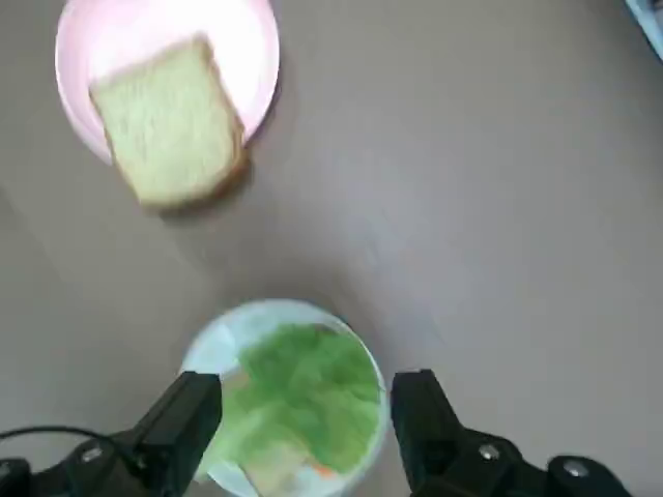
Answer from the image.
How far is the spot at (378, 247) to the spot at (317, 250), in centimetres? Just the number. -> 5.6
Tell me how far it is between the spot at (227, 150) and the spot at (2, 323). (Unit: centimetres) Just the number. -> 28.8
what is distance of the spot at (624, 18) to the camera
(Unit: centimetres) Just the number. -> 34.8
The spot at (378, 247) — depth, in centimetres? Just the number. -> 36.4
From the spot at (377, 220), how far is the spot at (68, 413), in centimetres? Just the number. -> 35.0
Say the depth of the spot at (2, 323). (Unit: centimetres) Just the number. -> 38.5
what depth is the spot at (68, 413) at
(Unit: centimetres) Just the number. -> 38.4
